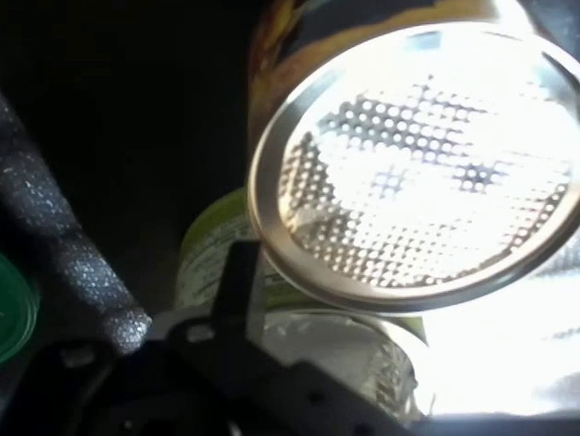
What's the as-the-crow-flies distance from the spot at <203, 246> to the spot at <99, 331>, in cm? 7.9
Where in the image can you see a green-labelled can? <207, 254>
